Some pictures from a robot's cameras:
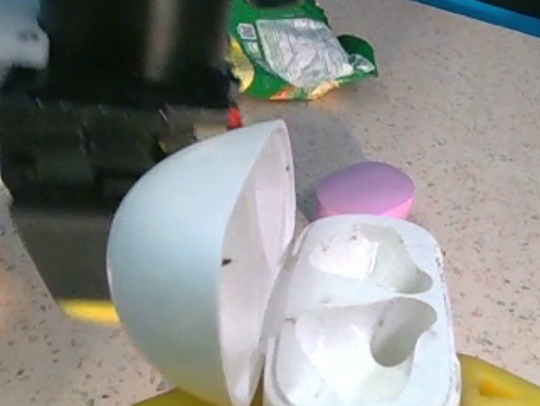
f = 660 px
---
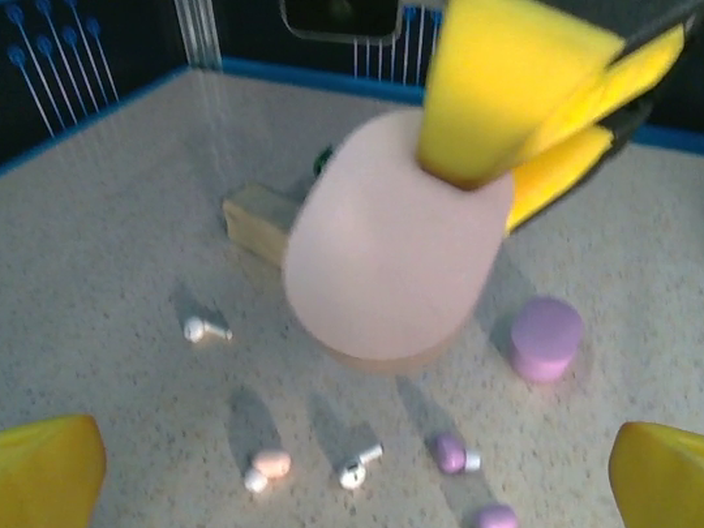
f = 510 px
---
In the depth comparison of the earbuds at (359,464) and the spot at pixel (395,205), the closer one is the spot at pixel (395,205).
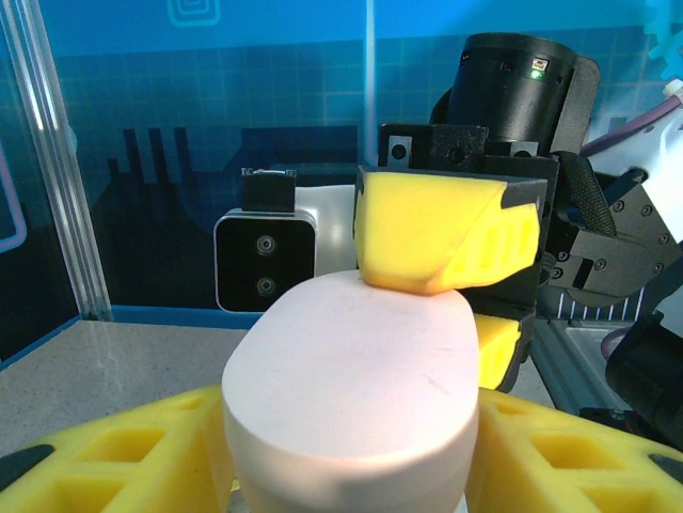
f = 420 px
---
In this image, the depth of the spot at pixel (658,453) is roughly 0.062 metres.
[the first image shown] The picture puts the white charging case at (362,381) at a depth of 0.063 metres.
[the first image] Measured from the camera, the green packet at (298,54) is 0.454 metres away.
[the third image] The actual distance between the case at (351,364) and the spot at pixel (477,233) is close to 0.044 metres.
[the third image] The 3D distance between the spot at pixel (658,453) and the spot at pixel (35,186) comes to 0.798 metres.
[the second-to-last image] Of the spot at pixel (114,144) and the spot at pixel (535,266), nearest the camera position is the spot at pixel (535,266).
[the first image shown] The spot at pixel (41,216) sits 0.191 metres from the camera.
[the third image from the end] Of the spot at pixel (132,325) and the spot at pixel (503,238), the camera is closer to the spot at pixel (132,325).
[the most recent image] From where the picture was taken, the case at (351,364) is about 0.062 metres away.
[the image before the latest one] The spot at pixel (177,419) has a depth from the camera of 0.305 metres.
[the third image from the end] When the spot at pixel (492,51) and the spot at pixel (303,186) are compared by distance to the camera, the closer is the spot at pixel (303,186).
